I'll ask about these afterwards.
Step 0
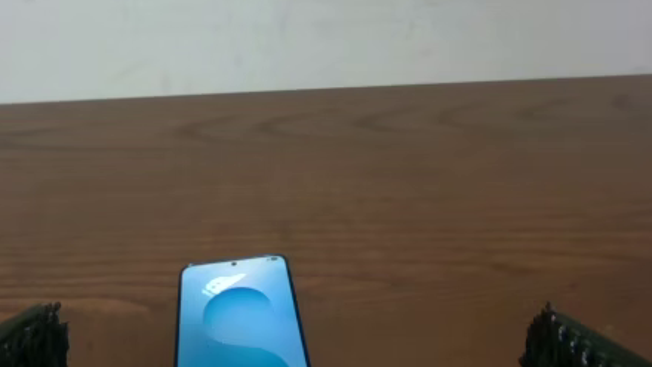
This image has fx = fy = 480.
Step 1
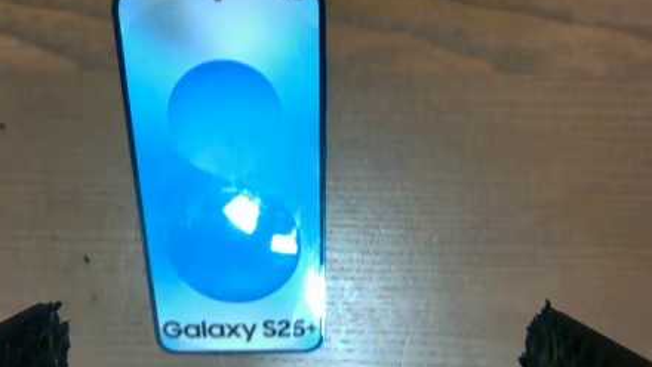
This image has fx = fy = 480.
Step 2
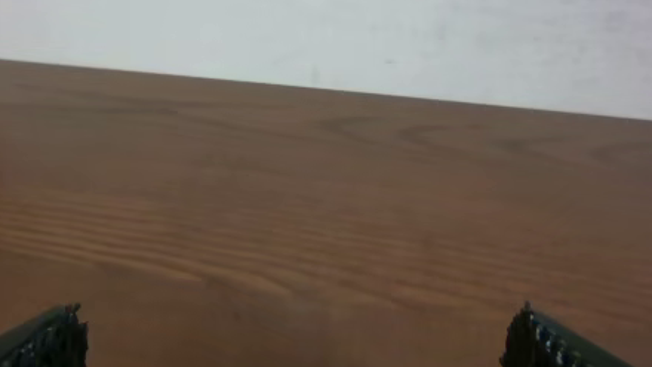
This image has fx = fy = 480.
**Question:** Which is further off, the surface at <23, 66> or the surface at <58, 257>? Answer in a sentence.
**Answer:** Of the pair the surface at <23, 66> and the surface at <58, 257>, the one farther out is the surface at <23, 66>.

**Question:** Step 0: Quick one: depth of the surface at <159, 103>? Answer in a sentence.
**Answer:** The distance from the camera to the surface at <159, 103> is 0.564m.

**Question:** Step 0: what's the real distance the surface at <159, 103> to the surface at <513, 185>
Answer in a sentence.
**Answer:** From the surface at <159, 103> to the surface at <513, 185> it is 0.400m.

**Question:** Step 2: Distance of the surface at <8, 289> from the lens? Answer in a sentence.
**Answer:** Along the camera's viewing axis, the surface at <8, 289> is 0.305m out.

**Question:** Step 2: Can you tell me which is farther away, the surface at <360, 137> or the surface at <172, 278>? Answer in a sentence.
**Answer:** Looking at the surface at <360, 137> and the surface at <172, 278>, the one further back is the surface at <360, 137>.

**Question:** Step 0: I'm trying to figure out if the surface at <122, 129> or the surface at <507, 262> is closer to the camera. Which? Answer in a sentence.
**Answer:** Of the two, the surface at <122, 129> and the surface at <507, 262>, the one nearest the camera is the surface at <507, 262>.

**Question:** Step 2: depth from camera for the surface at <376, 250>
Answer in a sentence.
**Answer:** The surface at <376, 250> is at a depth of 0.367m.

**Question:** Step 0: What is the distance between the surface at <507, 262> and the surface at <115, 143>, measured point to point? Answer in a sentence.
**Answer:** A string stretched from the surface at <507, 262> to the surface at <115, 143> would measure 0.382m.

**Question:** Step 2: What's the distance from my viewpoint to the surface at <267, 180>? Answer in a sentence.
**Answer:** Along the camera's viewing axis, the surface at <267, 180> is 0.433m out.

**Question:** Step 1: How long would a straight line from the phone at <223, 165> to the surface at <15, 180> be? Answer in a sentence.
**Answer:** Taking depth into account, the phone at <223, 165> and the surface at <15, 180> are 0.087m apart.

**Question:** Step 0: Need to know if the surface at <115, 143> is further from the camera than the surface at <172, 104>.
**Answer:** Nope.

